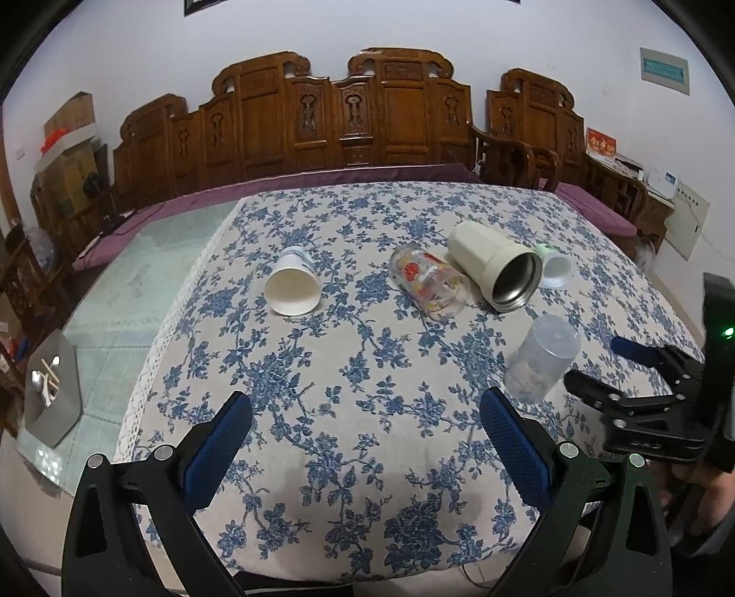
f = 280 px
**Question:** Can you tell if the table located at (x=322, y=368) is closer to the camera than point (x=181, y=133)? (Use "skip" if it's out of view.)
**Answer:** yes

**Question:** Depth estimate for point (x=386, y=266), please. Answer in cm. Round it. Use a full sentence.
**Answer:** The depth of point (x=386, y=266) is 43 cm.

**Question:** What is the depth value of point (x=418, y=176) in cm? Round it. Use a full sentence.
**Answer:** By my estimate, point (x=418, y=176) is 110 cm from the camera.

